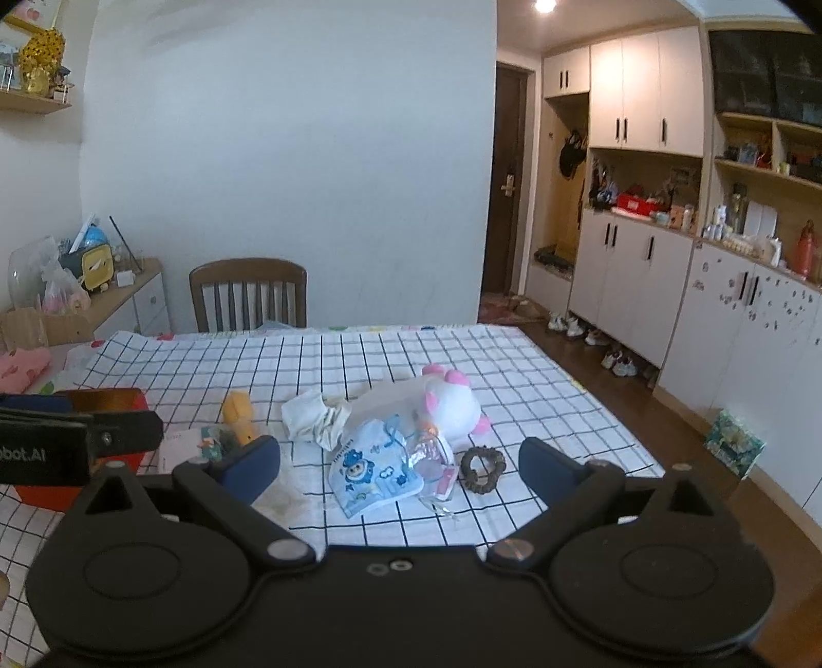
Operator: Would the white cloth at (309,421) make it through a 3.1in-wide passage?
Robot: Yes
